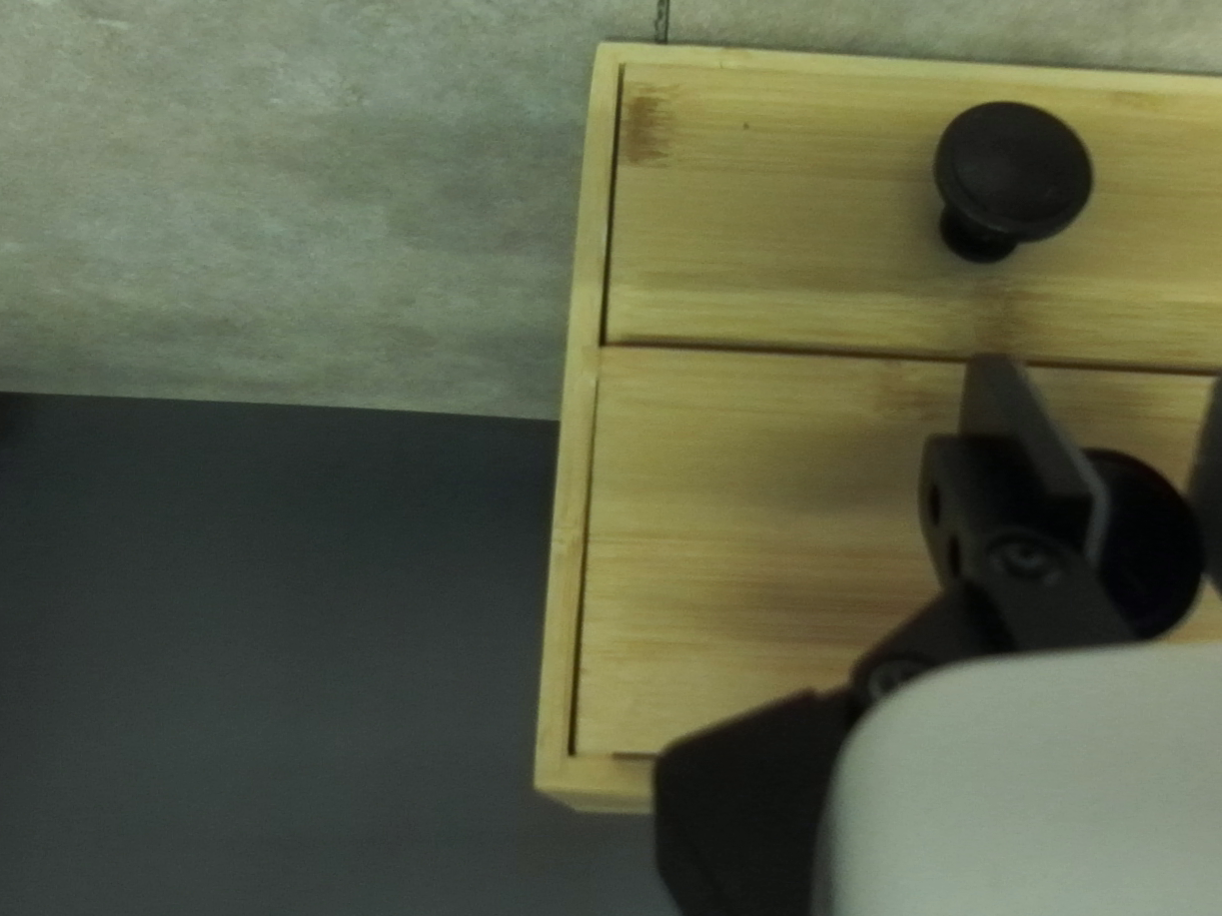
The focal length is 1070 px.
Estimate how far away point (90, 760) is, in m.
0.45
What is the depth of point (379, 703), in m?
0.47
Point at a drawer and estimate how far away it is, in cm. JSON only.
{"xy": [777, 251], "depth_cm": 21.8}
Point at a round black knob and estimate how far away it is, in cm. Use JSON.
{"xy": [1010, 153], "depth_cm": 21.0}
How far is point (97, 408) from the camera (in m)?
0.49
